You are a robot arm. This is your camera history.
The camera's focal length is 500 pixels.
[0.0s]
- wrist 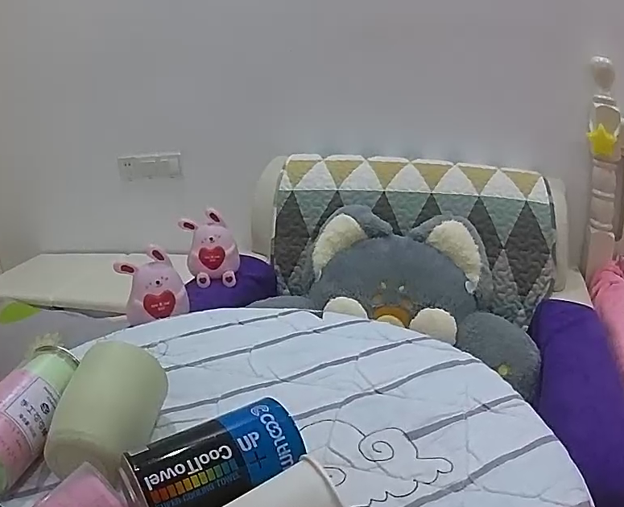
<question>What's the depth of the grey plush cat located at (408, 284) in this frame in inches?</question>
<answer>about 38.6 in</answer>
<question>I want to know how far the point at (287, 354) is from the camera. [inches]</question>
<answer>about 19.5 in</answer>
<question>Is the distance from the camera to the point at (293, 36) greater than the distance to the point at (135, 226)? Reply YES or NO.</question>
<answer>NO</answer>
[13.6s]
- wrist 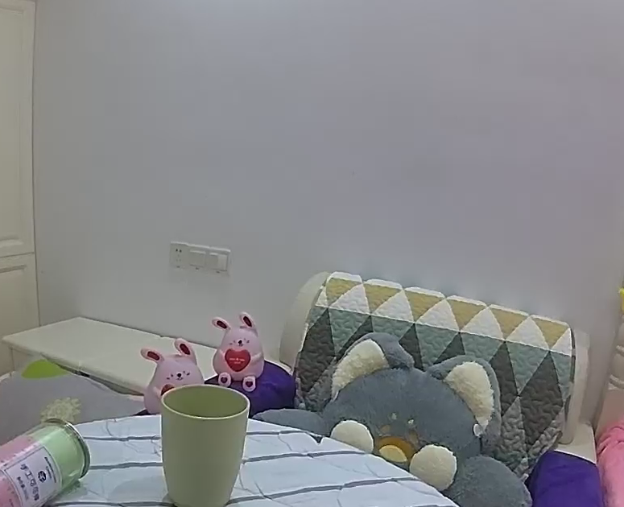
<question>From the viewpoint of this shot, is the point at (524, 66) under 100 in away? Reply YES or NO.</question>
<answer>YES</answer>
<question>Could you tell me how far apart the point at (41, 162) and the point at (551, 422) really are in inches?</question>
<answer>about 82.9 in</answer>
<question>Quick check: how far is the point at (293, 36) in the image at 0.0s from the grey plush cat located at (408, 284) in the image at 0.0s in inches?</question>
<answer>about 28.7 in</answer>
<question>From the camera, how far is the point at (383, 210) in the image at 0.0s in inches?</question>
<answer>about 44.7 in</answer>
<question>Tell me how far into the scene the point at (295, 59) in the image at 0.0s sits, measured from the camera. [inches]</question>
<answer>about 50.3 in</answer>
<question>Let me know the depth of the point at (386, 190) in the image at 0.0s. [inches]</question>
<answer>about 45.4 in</answer>
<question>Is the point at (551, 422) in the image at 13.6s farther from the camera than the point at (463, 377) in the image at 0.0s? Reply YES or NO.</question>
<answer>YES</answer>
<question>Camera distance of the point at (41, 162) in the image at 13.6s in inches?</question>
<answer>about 76.9 in</answer>
